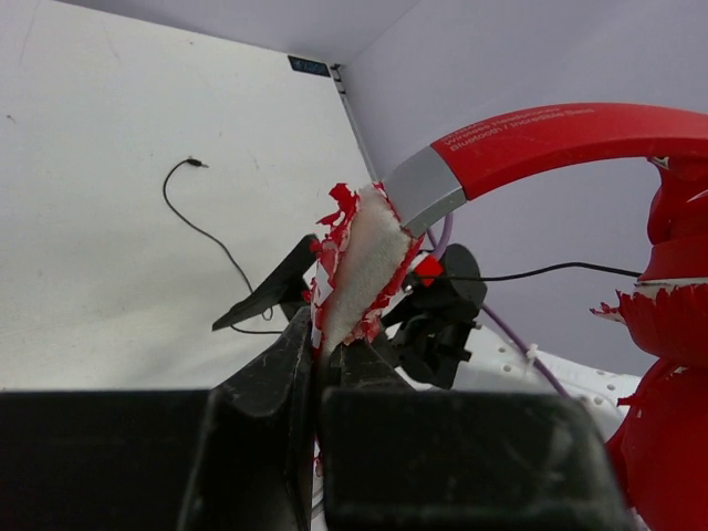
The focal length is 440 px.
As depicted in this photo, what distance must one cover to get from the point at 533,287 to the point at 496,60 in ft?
1.340

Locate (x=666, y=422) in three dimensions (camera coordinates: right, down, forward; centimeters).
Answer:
(10.1, 4.8, 13.5)

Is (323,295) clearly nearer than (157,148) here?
Yes

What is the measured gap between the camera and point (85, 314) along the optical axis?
470 millimetres

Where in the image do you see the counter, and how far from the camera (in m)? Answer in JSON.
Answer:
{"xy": [90, 221], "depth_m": 0.499}

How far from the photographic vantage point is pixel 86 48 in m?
0.555

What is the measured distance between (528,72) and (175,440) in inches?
32.99

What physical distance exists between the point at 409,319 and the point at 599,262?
45.3cm

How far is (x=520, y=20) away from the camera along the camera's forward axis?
71.5 centimetres

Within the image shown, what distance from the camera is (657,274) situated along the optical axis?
0.389 feet

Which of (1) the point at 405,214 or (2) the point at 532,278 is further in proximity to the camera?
(2) the point at 532,278

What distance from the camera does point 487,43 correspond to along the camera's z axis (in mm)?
756

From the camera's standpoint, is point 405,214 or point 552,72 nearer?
point 405,214

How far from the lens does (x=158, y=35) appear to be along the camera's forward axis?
0.636 m

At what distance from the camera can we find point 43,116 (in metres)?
0.497

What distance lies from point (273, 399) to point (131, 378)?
48.0cm

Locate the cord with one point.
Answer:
(226, 250)

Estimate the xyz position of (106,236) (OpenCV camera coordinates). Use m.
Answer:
(-0.281, -0.039, 0.507)

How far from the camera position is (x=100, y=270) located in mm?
492

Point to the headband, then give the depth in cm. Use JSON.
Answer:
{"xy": [553, 135], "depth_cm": 9.0}
